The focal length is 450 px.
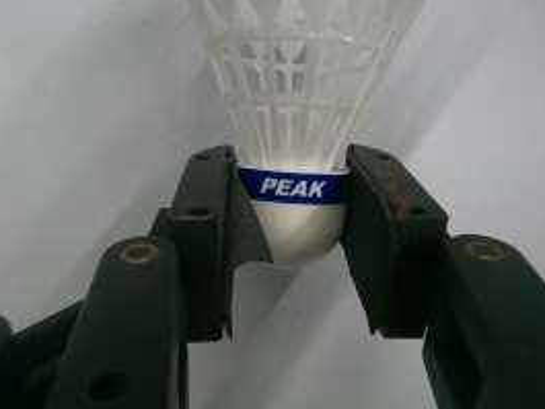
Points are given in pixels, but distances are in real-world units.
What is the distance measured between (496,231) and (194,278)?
9.8cm

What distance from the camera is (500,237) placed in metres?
0.134

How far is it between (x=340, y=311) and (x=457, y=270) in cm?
5.8

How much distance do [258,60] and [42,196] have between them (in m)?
0.077

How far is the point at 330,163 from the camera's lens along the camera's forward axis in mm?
83

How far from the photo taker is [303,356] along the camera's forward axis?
12.1 cm

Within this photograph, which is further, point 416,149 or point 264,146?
point 416,149

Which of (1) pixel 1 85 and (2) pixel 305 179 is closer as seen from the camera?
(2) pixel 305 179

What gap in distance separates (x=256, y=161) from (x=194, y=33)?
0.223 feet

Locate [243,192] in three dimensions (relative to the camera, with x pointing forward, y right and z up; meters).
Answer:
(0.086, -0.006, 0.002)

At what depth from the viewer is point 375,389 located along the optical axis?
12.2cm

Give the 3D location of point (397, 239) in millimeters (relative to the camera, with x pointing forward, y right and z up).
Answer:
(76, 21, -6)

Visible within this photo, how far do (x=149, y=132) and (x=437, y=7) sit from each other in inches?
3.93

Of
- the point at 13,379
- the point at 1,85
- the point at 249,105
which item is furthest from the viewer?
the point at 1,85

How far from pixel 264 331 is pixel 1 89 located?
3.90 inches

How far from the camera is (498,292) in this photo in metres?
0.065

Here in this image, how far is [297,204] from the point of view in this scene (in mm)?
82

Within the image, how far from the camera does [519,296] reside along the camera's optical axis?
65mm

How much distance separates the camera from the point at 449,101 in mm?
140

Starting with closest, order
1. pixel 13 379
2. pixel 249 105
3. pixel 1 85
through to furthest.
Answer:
pixel 13 379 < pixel 249 105 < pixel 1 85

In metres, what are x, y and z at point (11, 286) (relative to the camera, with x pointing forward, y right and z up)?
(0.114, -0.068, -0.021)

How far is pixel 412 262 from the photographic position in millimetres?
78

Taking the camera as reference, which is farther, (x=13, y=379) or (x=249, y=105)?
(x=249, y=105)
